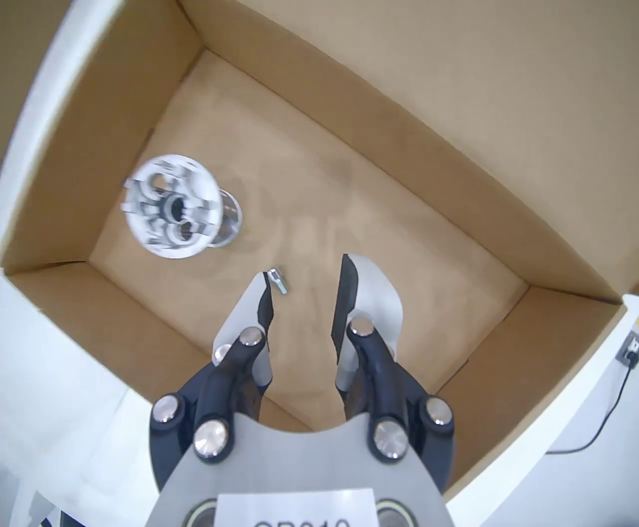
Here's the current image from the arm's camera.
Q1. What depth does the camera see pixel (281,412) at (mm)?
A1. Somewhere near 201 millimetres.

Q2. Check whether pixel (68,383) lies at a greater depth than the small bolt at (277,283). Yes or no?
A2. Yes.

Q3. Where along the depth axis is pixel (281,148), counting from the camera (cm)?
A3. Depth: 18.1 centimetres.

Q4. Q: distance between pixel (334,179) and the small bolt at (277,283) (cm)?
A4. Roughly 9.1 centimetres in a straight line.

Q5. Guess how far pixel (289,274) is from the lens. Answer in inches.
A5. Depth: 7.6 inches.

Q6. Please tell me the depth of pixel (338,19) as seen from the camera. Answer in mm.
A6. About 104 millimetres from the camera.

